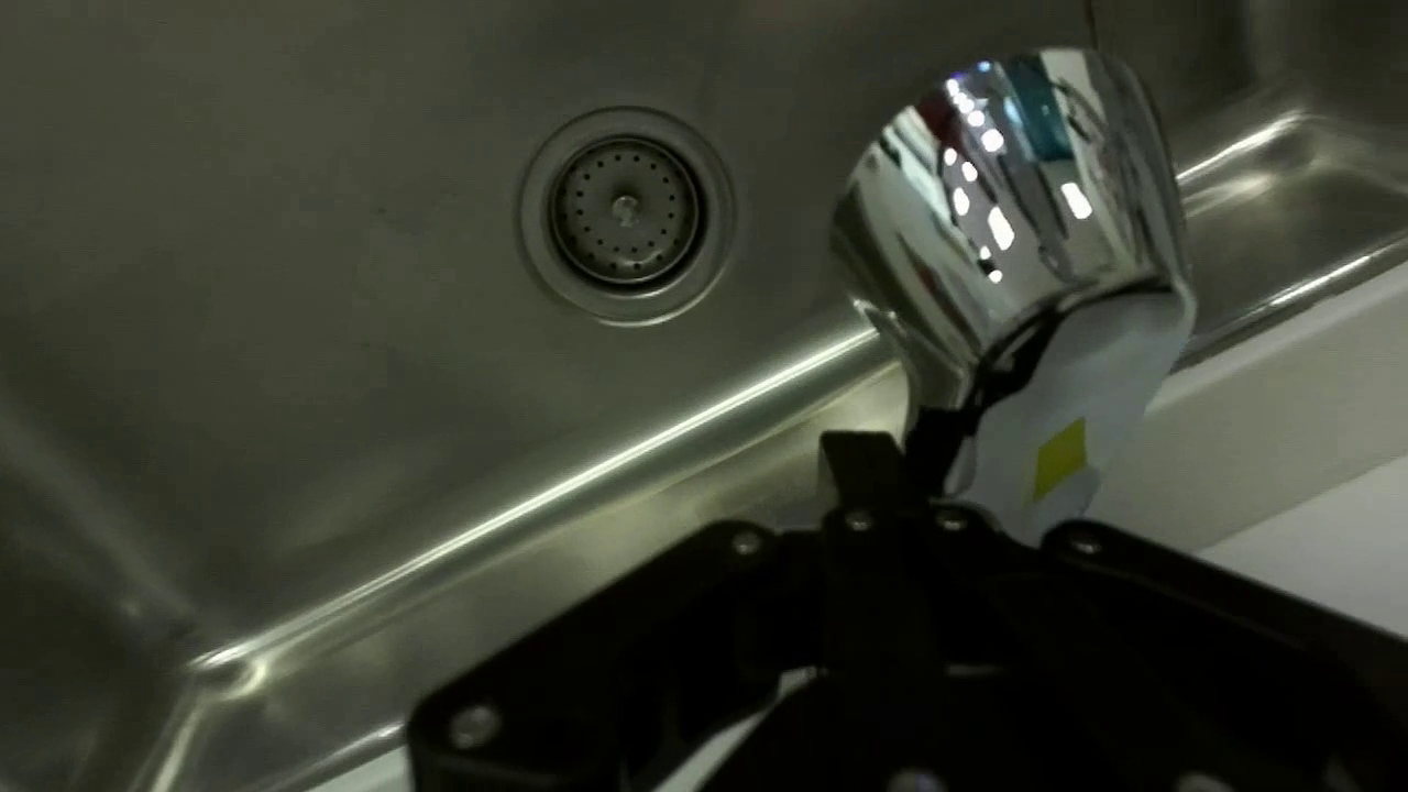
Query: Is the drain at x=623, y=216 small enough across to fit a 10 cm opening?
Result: Yep
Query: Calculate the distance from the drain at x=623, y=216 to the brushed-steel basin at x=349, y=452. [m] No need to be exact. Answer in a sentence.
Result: From the drain at x=623, y=216 to the brushed-steel basin at x=349, y=452 it is 0.21 m.
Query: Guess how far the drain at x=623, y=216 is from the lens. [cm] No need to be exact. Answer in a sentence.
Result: The drain at x=623, y=216 is at a depth of 43 cm.
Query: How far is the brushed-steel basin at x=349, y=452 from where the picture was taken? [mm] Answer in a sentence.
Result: From the viewpoint of this photo, the brushed-steel basin at x=349, y=452 is 461 mm away.
